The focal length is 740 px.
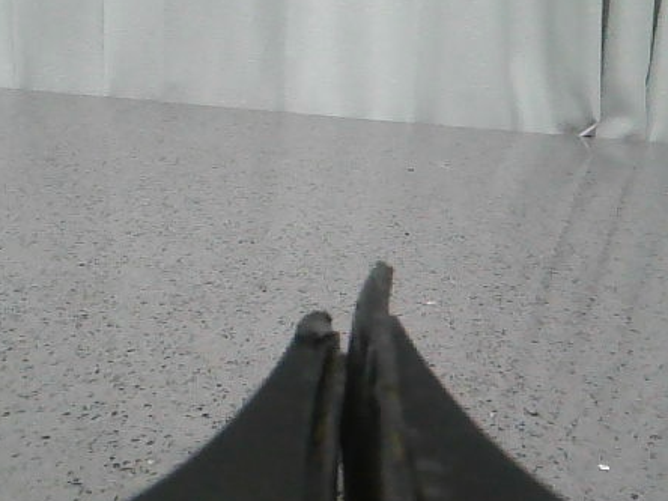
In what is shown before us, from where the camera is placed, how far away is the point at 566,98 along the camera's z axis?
0.77 m

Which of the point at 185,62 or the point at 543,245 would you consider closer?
the point at 543,245

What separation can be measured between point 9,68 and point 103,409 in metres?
0.58

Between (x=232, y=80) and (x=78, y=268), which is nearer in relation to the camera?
(x=78, y=268)

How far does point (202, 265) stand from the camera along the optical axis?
1.335ft

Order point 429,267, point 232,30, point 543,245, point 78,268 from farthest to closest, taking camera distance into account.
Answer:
point 232,30
point 543,245
point 429,267
point 78,268

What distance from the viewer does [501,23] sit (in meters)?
0.74

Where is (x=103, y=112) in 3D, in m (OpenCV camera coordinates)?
(-0.222, -0.133, 0.711)

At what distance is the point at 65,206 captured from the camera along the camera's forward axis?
475 millimetres

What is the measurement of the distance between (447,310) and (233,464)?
31.3 cm

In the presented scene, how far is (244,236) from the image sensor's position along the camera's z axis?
0.45m

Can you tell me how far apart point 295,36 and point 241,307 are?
0.46 metres

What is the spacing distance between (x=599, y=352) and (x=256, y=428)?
0.30 meters

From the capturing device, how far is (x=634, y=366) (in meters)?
0.34

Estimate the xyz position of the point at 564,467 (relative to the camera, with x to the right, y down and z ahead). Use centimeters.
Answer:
(8.3, 7.8, 27.2)

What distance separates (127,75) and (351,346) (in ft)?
2.29

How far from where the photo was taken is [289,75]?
767mm

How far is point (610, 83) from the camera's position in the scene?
769 mm

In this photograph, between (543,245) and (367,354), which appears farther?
(543,245)

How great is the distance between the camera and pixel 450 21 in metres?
0.74

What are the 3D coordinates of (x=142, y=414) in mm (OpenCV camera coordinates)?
(-71, 60, 283)

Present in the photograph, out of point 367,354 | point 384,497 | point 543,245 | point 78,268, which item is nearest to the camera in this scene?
point 384,497

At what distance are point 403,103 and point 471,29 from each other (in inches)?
4.06
